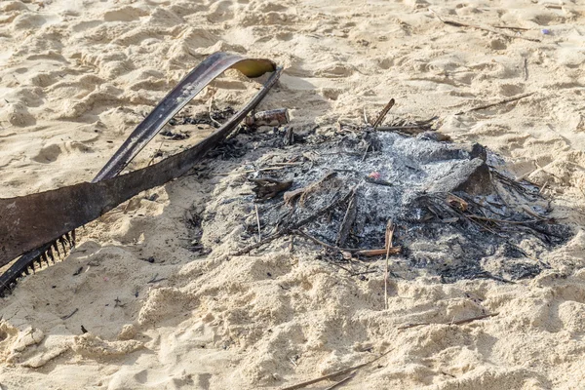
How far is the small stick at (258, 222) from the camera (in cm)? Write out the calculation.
Edges: (255, 203), (260, 241)
Physical size ≈ 18.9 cm
Apparent size = √((260 − 255)² + (241 − 203)²) = 38 px
Focal length ≈ 710 px
Distance from the camera = focal length × physical size ÷ apparent size = 710 × 18.9 ÷ 38 = 353.1 cm
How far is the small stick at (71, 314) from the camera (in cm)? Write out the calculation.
Edges: (62, 319), (78, 308)
Physical size ≈ 8.6 cm
Apparent size = √((78 − 62)² + (319 − 308)²) = 19 px
Distance from the camera = focal length × physical size ÷ apparent size = 710 × 8.6 ÷ 19 = 321.4 cm
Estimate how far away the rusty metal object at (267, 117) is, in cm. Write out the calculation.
Edges: (245, 121), (288, 115)
Physical size ≈ 27.8 cm
Apparent size = √((288 − 245)² + (121 − 115)²) = 43 px
Distance from the camera = focal length × physical size ÷ apparent size = 710 × 27.8 ÷ 43 = 459.0 cm
